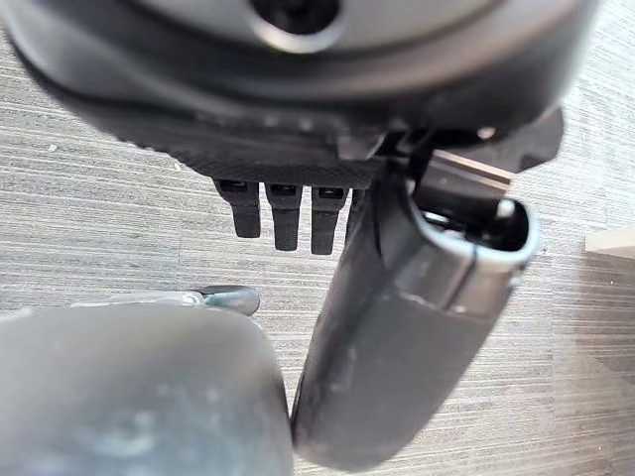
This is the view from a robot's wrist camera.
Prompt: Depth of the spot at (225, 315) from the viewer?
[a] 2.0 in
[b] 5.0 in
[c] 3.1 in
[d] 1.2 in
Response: b

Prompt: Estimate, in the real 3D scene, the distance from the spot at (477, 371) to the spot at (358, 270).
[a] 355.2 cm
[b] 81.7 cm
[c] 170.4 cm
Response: b

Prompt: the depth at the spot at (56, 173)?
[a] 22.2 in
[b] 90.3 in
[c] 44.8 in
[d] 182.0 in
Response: a

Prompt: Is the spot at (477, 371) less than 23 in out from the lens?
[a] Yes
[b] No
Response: b

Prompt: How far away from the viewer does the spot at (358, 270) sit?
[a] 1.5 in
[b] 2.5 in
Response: b

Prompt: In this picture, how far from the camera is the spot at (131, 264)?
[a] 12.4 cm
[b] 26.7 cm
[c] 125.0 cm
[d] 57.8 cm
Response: d

